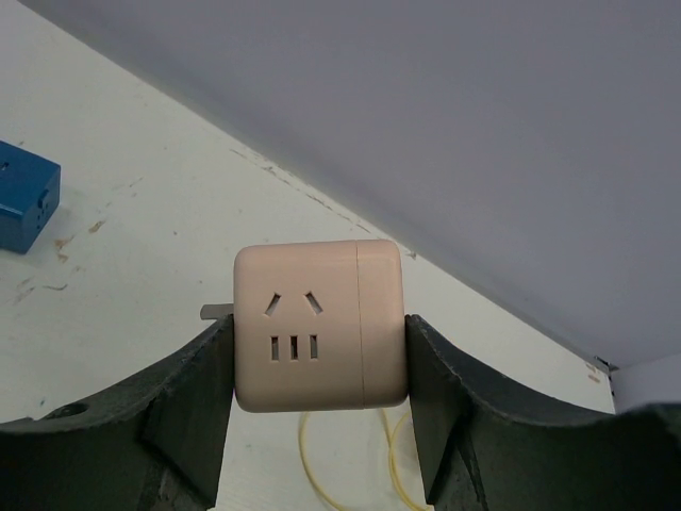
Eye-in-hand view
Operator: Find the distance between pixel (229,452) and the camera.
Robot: approx. 0.345 metres
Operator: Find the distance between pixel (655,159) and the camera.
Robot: approx. 0.467 metres
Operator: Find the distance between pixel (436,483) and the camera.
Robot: approx. 0.111 metres
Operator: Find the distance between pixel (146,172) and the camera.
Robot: approx. 0.430 metres
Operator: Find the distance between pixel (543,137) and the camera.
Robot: approx. 0.476 metres
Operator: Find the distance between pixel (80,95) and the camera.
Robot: approx. 0.431 metres
